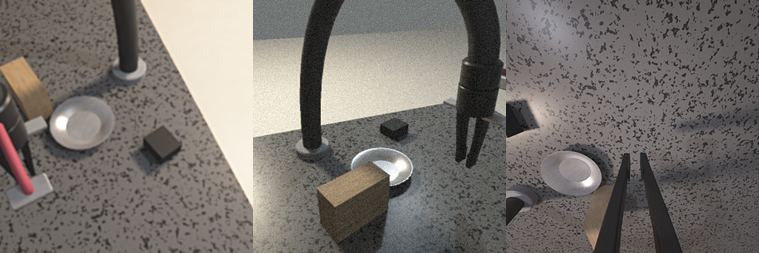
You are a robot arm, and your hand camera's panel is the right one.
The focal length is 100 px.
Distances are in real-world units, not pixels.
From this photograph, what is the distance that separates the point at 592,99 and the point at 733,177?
449 mm

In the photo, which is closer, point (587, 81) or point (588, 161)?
point (587, 81)

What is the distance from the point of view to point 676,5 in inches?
6.29

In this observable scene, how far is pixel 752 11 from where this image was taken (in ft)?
0.54

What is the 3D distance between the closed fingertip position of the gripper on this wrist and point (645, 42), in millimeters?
202

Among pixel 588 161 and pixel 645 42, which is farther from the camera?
pixel 588 161

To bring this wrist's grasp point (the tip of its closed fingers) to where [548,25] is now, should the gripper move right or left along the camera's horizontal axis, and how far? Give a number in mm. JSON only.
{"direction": "left", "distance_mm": 143}

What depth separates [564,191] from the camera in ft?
0.90

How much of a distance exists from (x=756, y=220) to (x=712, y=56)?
62.4 cm

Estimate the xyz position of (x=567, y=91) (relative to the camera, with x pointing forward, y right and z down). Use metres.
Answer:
(0.200, -0.131, -0.072)

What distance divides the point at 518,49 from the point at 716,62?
361 millimetres

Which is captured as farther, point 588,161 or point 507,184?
point 507,184

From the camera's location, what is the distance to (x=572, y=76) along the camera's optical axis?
0.628 ft

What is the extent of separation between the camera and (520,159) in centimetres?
25.5

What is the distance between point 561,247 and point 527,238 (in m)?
0.14

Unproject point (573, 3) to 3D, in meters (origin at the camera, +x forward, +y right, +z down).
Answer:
(0.156, -0.093, -0.193)

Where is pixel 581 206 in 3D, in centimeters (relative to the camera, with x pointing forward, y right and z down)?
(32.6, -16.5, 26.3)

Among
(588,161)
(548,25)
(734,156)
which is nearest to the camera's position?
(548,25)

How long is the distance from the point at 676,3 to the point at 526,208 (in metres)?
0.60

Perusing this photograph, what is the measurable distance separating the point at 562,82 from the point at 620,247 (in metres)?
0.66

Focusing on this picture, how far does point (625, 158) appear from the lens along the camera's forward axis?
145mm

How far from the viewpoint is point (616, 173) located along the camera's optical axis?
280 mm

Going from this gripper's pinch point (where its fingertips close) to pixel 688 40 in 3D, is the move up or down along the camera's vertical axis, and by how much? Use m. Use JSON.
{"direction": "up", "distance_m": 0.205}

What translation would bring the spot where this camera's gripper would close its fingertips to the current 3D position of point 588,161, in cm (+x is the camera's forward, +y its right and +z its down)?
(8.6, -11.4, 3.5)

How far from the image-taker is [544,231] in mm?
368

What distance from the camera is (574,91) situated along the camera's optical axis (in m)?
0.20

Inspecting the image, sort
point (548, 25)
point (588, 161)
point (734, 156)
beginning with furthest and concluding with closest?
point (734, 156), point (588, 161), point (548, 25)
